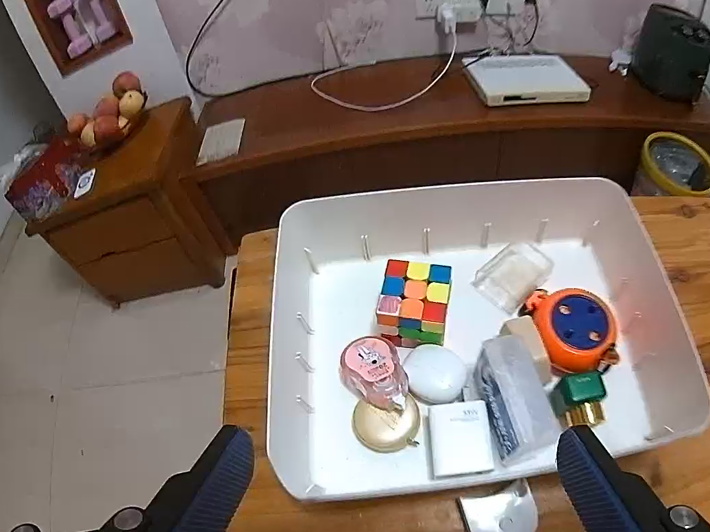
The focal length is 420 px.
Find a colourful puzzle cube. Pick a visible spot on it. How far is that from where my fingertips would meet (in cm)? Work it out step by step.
Where the fingertips would meet: pixel (400, 426), depth: about 13.1 cm
Colourful puzzle cube: pixel (413, 301), depth: about 32.7 cm
Forward = object depth - fingertip depth = 32.7 - 13.1 = 19.6 cm
Right of the fingertips: about 1.0 cm
Down from the fingertips: about -4.6 cm
Distance = sqrt(forward^2 + right^2 + down^2) = sqrt(19.6^2 + 1.0^2 + (-4.6)^2) = 20.2 cm
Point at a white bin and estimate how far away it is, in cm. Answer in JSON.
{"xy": [337, 242], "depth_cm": 39.0}
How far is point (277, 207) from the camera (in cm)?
116.3
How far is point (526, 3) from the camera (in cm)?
100.0
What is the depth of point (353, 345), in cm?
34.9
